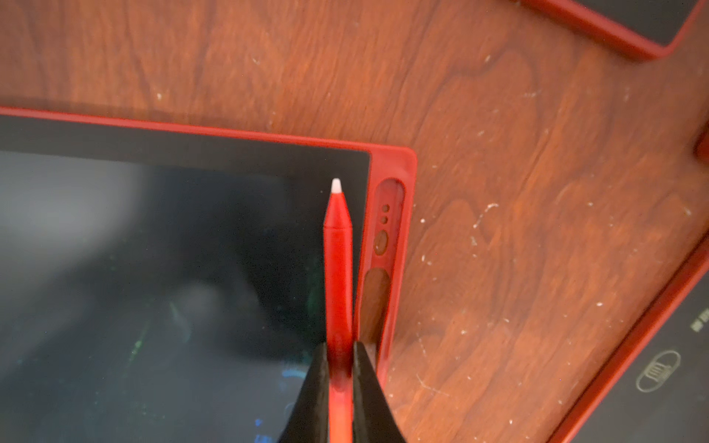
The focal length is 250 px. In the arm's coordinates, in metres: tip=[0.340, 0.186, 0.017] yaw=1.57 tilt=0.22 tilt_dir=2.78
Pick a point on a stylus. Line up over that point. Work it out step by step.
Stylus: at (338, 268)
Where the gripper would land: (346, 354)
Error right in the picture ≈ -0.004 m
Error up in the picture ≈ 0.039 m
Picture right, in the arm's axes = (cos(yaw), sin(yaw)) = (cos(1.57), sin(1.57)) = (0.001, 1.000)
Picture up, in the arm's axes = (-sin(yaw), cos(yaw)) = (-1.000, 0.001)
Move = error right × picture right + error up × picture up = -0.004 × (0.001, 1.000) + 0.039 × (-1.000, 0.001) = (-0.039, -0.004) m
Target = tip + move = (0.340, 0.186) + (-0.039, -0.004) = (0.301, 0.182) m
Length of the move = √((-0.039)² + (-0.004)²) = 0.039 m
Lined up to begin with (within 0.02 m)? 0.039 ≥ 0.02, so no
